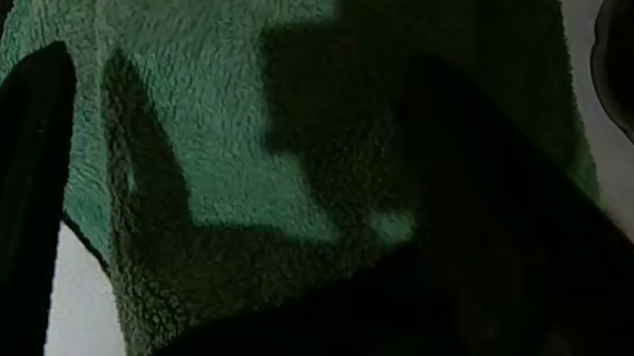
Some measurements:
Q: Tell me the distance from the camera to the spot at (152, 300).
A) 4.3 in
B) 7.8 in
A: A
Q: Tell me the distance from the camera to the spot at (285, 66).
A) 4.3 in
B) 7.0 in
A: A
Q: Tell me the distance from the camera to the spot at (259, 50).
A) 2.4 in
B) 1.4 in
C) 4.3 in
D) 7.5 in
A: C
